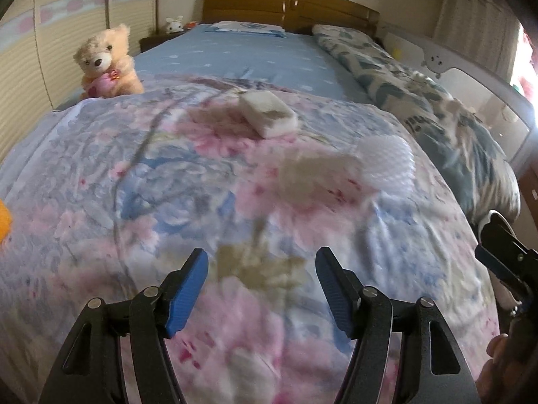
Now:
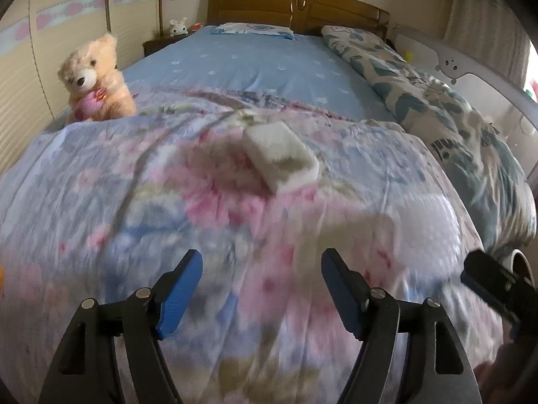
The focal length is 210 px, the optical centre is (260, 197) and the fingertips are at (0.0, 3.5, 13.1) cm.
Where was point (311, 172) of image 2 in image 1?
[291, 120]
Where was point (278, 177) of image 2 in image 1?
[265, 123]
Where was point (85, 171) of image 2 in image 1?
[104, 130]
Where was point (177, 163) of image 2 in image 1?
[186, 120]
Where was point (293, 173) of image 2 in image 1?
[277, 120]
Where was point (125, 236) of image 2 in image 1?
[144, 165]
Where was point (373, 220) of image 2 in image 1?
[343, 159]
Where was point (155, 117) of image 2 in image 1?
[164, 92]
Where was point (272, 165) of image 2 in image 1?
[260, 114]
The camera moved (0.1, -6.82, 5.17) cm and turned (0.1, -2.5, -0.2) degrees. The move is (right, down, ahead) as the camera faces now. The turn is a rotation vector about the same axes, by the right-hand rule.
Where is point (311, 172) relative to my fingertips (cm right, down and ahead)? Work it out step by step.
Same point in image 1: (291, 120)
Lens distortion: too large to triangulate
Estimated depth ≈ 18.7 cm
Right of the camera ≈ 4.7 cm
Down from the camera ≈ -2.3 cm
Offset = (right, down, depth) − fingertips = (4.7, -2.3, 18.7) − (0.0, 3.5, 13.1) = (4.7, -5.8, 5.6) cm
Between the fingers? no
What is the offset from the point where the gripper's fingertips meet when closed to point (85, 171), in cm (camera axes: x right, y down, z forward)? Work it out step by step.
Same point in image 1: (104, 130)
Lens distortion: too large to triangulate
Estimated depth ≈ 20.0 cm
Right of the camera ≈ -22.6 cm
Down from the camera ≈ -3.3 cm
Offset = (right, down, depth) − fingertips = (-22.6, -3.3, 20.0) − (0.0, 3.5, 13.1) = (-22.6, -6.8, 6.9) cm
Between the fingers? no
